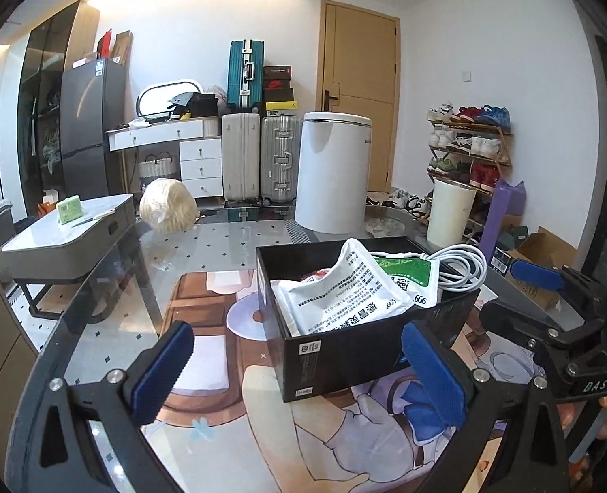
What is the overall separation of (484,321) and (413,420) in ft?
0.312

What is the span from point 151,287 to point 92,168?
2045 millimetres

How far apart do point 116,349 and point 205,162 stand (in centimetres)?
185.3

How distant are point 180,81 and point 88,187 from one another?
4.023 ft

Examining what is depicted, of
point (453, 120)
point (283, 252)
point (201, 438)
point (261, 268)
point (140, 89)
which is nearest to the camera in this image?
point (201, 438)

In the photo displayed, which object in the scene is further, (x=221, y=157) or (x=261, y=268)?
(x=221, y=157)

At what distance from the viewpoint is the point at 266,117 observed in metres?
1.735

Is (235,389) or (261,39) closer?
(235,389)

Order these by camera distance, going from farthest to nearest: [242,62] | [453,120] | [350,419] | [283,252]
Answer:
[242,62] → [453,120] → [283,252] → [350,419]

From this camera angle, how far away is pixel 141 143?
60.34 inches

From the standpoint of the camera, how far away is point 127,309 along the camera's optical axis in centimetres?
23.2

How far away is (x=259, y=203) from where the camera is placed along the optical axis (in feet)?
6.552

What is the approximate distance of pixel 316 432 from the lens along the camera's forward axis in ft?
0.452

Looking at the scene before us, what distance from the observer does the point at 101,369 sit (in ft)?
0.494

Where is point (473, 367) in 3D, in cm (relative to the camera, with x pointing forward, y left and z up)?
(18.1, -16.8, -11.8)

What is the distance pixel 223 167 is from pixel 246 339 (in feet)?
5.987

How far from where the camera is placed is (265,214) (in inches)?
21.47

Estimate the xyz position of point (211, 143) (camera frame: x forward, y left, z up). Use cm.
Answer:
(171.0, 70.3, 79.8)

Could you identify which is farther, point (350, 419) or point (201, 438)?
point (350, 419)

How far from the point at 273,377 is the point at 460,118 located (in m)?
1.826

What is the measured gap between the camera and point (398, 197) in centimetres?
212.4

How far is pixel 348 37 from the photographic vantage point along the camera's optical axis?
1.840m

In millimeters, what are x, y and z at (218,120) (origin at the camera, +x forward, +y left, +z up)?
(1675, 657, 980)
